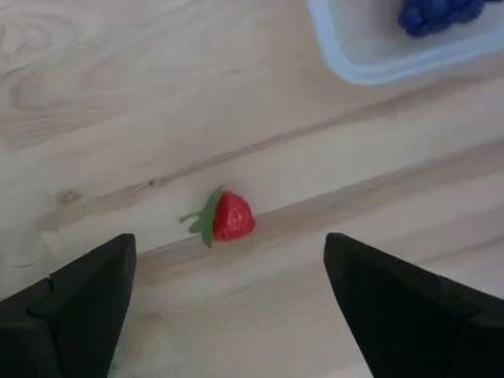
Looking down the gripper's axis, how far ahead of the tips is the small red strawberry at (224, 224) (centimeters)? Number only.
9.5
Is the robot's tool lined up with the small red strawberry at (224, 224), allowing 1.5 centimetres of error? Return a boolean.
false
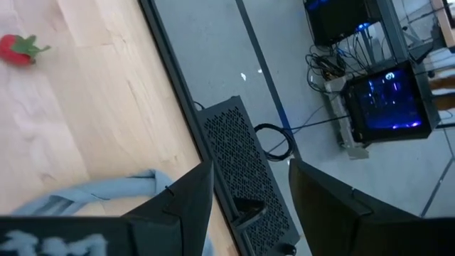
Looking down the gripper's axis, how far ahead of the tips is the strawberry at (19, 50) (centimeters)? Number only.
18.4
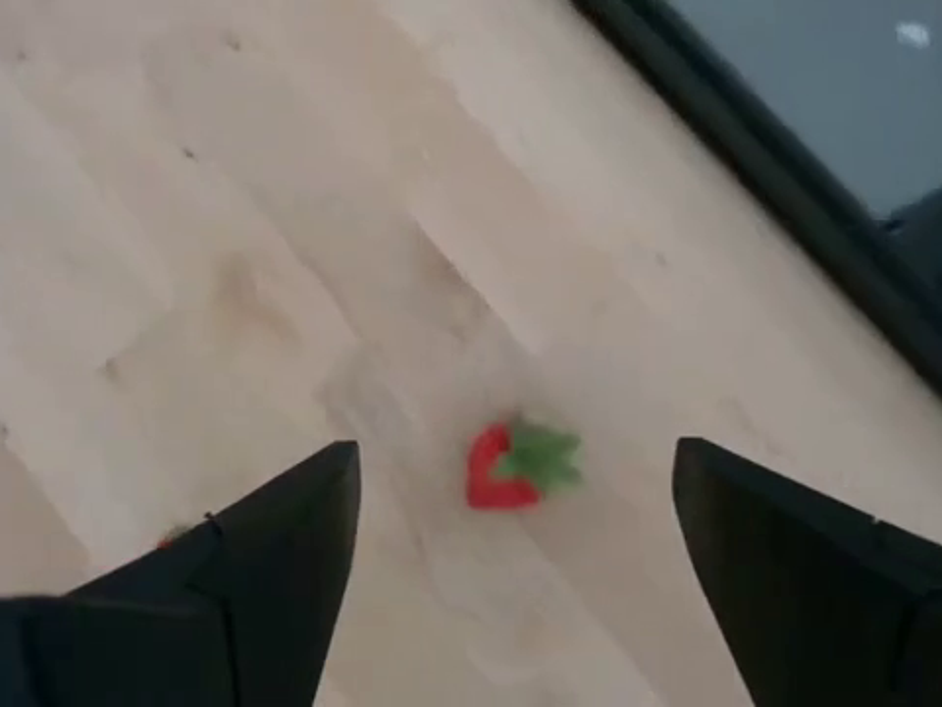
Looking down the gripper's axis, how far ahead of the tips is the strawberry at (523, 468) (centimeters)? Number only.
12.5
